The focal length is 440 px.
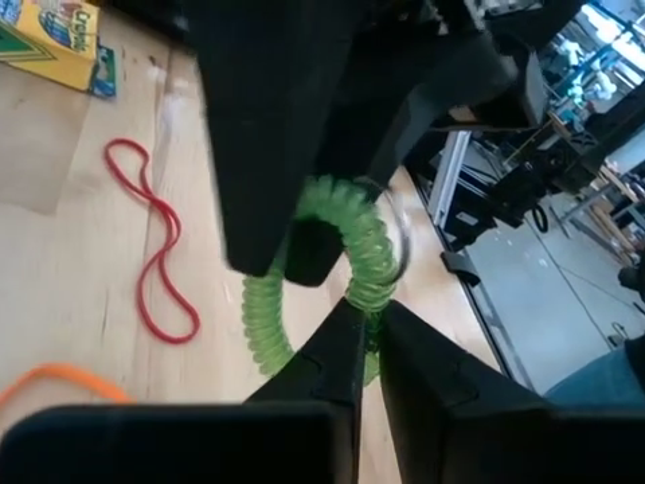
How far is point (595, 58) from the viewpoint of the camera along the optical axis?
4153 mm

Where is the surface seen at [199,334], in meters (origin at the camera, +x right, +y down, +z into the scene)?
(-0.066, 0.049, 0.233)

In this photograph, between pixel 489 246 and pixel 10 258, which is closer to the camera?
pixel 10 258

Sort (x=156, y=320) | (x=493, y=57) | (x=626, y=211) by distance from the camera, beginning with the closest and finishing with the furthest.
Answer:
(x=493, y=57)
(x=156, y=320)
(x=626, y=211)

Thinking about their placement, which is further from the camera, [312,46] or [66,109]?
[66,109]

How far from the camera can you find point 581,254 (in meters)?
4.191

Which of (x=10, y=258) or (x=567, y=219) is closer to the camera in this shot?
(x=10, y=258)

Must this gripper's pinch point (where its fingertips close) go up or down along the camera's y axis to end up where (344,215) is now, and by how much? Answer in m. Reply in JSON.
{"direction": "up", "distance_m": 0.026}

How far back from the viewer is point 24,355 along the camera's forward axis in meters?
0.177

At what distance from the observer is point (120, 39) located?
36.6 centimetres

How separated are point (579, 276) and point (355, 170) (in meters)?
4.316

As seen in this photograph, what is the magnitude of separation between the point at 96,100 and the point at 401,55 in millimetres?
261

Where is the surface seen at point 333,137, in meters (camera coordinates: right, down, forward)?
(0.003, -0.028, 0.116)

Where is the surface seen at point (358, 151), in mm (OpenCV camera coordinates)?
(9, -23, 110)

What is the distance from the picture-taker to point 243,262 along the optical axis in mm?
95

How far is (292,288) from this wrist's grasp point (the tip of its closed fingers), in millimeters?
195

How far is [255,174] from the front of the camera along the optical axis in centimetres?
9.0

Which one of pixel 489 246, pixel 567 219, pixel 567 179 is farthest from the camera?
pixel 567 219

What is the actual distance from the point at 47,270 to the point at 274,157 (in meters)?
0.170

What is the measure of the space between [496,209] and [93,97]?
0.605m

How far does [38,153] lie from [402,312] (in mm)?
239

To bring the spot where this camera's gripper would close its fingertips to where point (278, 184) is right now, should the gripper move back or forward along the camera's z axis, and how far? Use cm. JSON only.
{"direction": "back", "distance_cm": 2.1}

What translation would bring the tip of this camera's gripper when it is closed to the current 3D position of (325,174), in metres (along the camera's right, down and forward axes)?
(-0.012, -0.037, 0.002)

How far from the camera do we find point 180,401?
0.666ft

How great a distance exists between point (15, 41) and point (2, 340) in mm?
195

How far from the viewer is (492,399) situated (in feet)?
0.190

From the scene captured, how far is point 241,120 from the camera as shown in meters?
0.091
